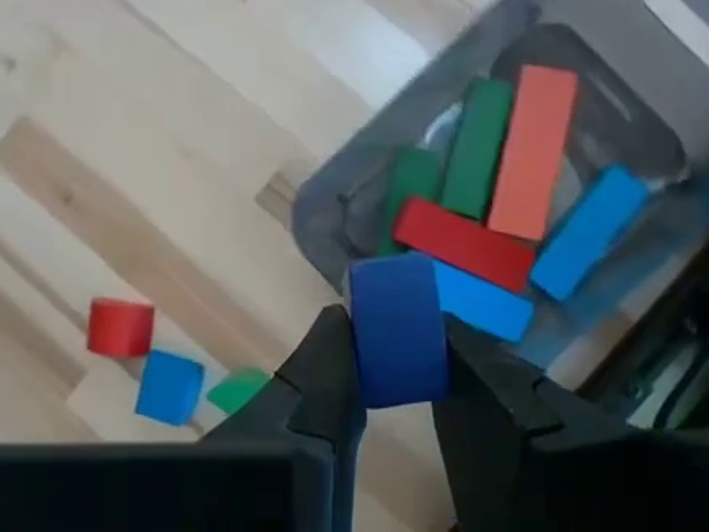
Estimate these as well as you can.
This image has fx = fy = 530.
What's the real length of the dark blue block near <395, 304>, longest dimension?
Along its longest axis, the dark blue block near <395, 304> measures 2.4 centimeters.
is the dark blue block near <395, 304> over 3 centimeters wide
no
